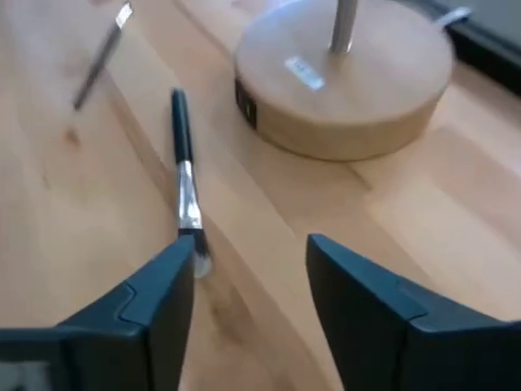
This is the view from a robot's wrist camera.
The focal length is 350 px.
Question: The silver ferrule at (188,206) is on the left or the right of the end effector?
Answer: My answer: left.

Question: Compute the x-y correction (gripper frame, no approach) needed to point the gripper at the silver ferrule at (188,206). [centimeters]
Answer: Move 3.2 centimeters left and 2.4 centimeters down.

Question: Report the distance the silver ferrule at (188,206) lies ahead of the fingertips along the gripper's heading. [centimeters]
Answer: The silver ferrule at (188,206) is 9.3 centimeters ahead.

